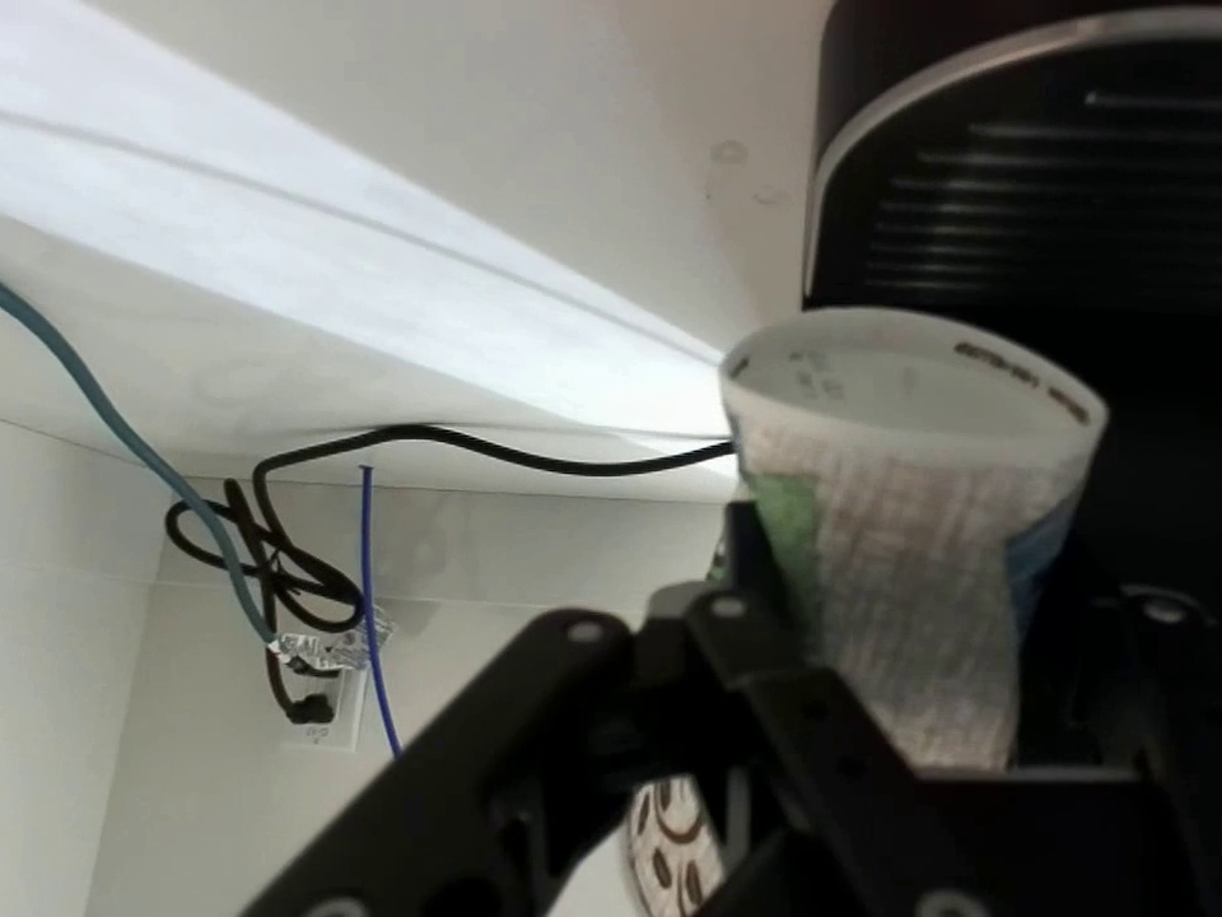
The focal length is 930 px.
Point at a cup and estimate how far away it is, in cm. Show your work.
Pixel: (950, 545)
Endpoints: (747, 489), (1044, 575)
Span in pixels = √((1044 − 747)² + (575 − 489)²) = 309 px
Physical span ≈ 5.0 cm
Depth = focal length × physical span / span in pixels = 930 × 5.0 / 309 = 15.0 cm
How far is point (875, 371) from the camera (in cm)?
17.3
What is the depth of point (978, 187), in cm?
20.0
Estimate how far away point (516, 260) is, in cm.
35.7
